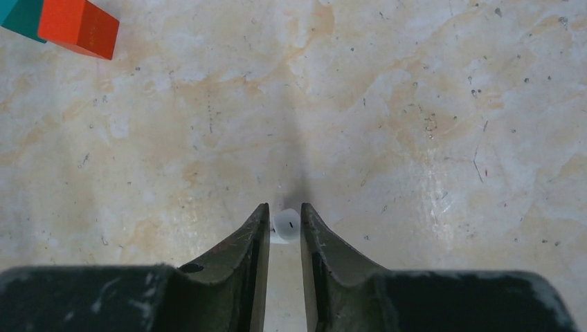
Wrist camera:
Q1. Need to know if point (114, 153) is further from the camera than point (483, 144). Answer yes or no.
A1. Yes.

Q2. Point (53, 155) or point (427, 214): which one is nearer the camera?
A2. point (427, 214)

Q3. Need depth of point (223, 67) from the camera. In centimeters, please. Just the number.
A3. 17.1

